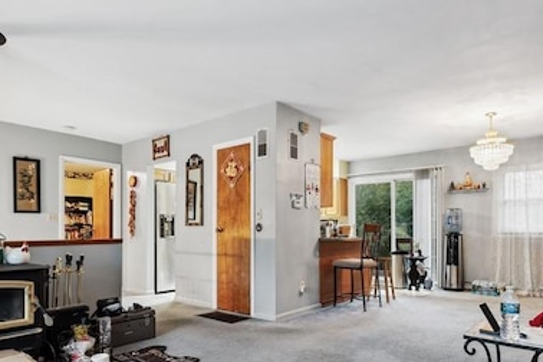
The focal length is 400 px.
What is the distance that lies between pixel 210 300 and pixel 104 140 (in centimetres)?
319

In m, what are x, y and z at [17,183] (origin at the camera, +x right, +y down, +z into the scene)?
(-3.31, 0.07, 5.49)

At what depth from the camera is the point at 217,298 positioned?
4955mm

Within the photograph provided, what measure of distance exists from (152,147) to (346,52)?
383 cm

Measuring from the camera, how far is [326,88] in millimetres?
4062

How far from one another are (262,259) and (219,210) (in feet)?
3.22

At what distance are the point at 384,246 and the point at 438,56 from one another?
15.2 ft

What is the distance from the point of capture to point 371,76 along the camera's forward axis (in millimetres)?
3748

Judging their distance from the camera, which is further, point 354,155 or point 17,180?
point 354,155

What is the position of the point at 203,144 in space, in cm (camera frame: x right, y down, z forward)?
(-87, -45, 537)

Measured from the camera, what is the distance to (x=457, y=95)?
4.16 m

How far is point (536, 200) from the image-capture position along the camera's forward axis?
19.0ft

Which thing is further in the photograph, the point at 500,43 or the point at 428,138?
the point at 428,138

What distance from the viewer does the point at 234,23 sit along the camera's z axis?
2.86m

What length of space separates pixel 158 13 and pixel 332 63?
144 centimetres

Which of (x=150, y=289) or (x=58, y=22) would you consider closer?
(x=58, y=22)

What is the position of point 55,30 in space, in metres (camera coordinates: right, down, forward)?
(-1.50, -1.03, 3.05)

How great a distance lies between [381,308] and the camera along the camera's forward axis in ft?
16.1

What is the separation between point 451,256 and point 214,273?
4.02m

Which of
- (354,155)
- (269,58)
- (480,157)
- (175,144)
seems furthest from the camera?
(354,155)

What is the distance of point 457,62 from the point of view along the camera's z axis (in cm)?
336

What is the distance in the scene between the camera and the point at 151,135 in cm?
621

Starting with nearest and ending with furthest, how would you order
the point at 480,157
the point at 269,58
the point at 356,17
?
the point at 356,17
the point at 269,58
the point at 480,157
